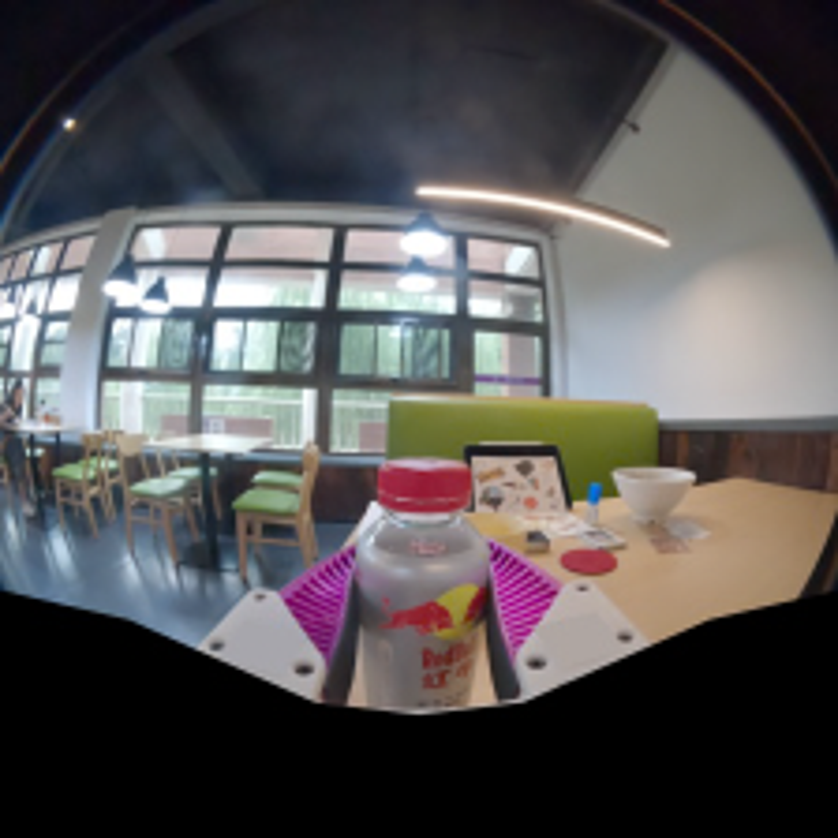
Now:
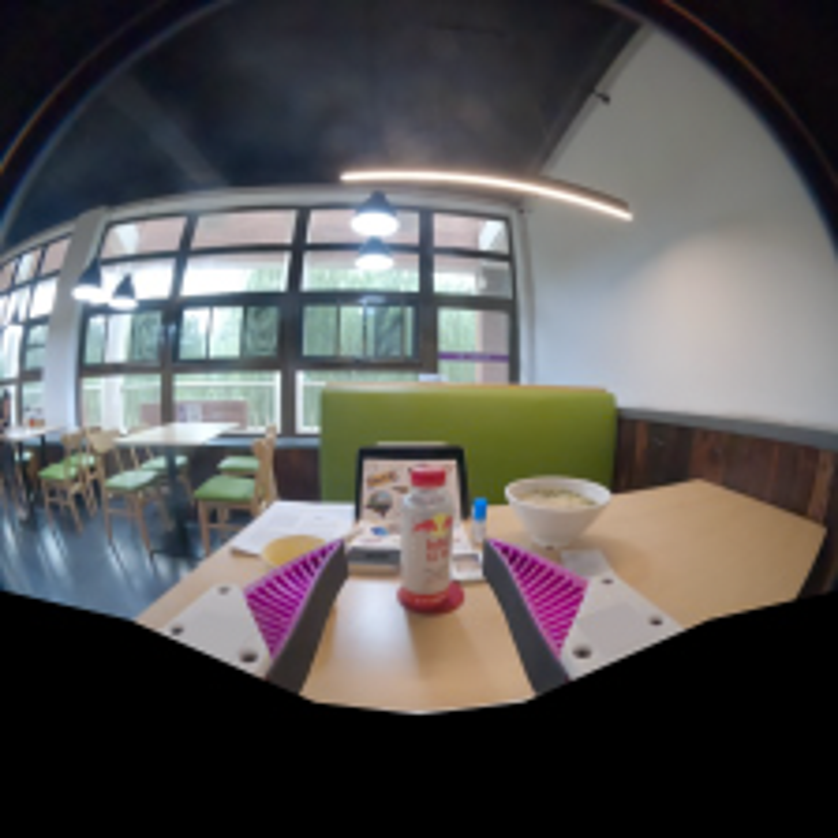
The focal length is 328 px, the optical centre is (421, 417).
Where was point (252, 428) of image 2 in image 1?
[283, 445]
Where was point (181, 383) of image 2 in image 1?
[209, 396]
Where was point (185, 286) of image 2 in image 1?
[218, 296]
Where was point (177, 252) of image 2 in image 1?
[211, 262]
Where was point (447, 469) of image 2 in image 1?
[547, 465]
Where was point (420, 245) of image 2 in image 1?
[455, 268]
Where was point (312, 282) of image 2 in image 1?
[348, 301]
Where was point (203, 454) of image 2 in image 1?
[234, 467]
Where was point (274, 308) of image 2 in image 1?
[312, 324]
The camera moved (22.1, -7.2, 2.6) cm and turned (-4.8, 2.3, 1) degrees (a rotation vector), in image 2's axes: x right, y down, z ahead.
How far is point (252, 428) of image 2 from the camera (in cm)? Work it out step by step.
In image 1: (283, 445)
Lens distortion: too large to triangulate
Depth ≈ 298.6 cm
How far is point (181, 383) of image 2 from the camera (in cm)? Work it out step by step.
In image 1: (209, 396)
Lens distortion: too large to triangulate
Depth ≈ 267.1 cm
